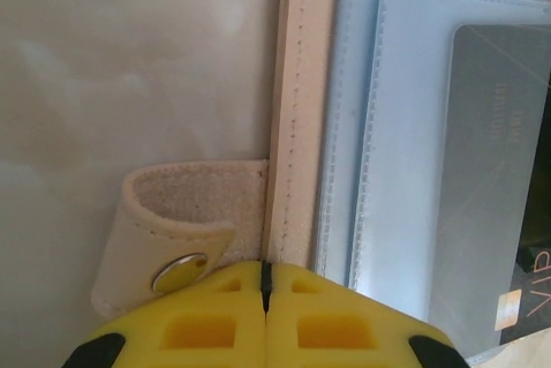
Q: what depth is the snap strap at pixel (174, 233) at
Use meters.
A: 0.076 m
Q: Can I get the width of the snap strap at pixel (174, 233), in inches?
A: 0.8 in
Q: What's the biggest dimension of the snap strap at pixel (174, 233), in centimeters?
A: 3.2 cm
